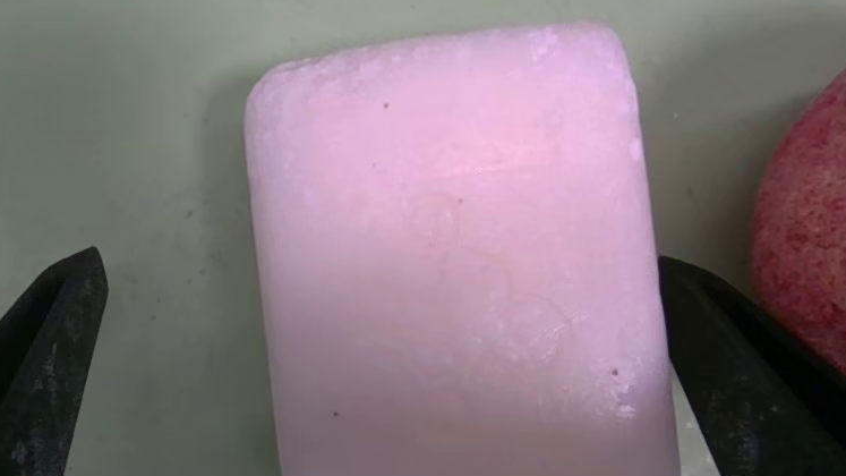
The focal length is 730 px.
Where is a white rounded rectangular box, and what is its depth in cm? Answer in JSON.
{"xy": [447, 170], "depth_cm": 10.7}
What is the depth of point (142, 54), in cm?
13.6
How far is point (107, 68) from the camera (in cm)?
13.6
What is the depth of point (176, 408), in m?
0.14
